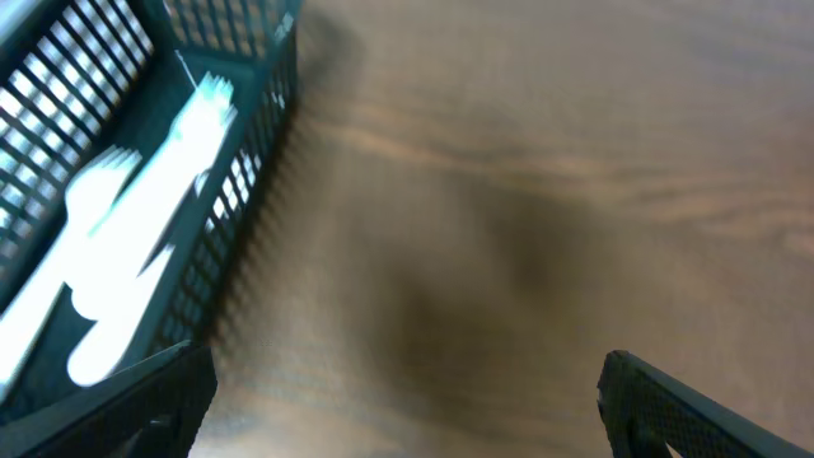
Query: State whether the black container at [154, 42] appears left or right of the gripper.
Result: left
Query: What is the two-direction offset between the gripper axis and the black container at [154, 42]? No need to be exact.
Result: left by 18 centimetres, up by 7 centimetres
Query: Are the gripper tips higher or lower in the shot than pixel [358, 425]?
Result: higher
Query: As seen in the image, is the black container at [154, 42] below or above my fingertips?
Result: above
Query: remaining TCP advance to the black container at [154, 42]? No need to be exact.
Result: 25 centimetres
